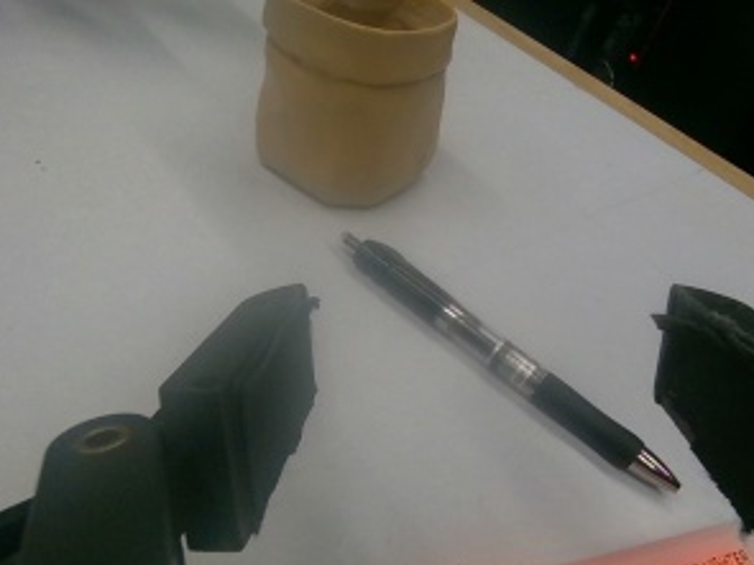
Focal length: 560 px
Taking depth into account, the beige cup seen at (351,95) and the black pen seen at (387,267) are 65 mm apart.
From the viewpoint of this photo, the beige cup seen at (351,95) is 205 mm away.
